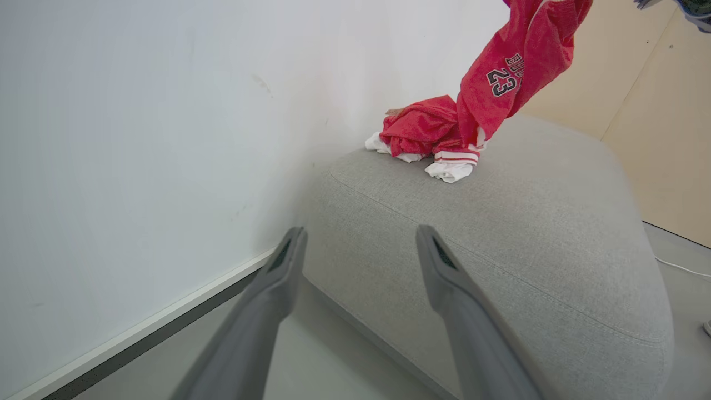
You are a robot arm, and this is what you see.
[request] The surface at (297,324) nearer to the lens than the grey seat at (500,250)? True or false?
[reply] false
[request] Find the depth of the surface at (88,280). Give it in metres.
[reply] The surface at (88,280) sits about 0.355 m away.
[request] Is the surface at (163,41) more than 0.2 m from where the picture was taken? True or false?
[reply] true
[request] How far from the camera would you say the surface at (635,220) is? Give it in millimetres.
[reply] I'd say 419 mm.
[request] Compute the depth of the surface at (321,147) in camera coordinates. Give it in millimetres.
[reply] The surface at (321,147) sits about 623 mm away.
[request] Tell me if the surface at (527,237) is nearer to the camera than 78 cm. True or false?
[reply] true
